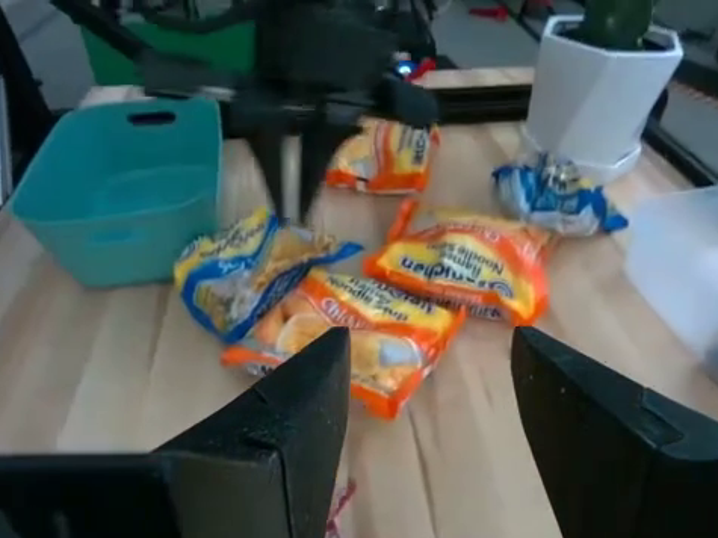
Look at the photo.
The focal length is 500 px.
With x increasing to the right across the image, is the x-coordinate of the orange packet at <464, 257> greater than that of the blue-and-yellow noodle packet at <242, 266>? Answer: Yes.
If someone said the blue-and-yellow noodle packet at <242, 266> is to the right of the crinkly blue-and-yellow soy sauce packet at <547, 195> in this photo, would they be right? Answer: No.
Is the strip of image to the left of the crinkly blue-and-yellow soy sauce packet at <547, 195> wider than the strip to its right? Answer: Yes.
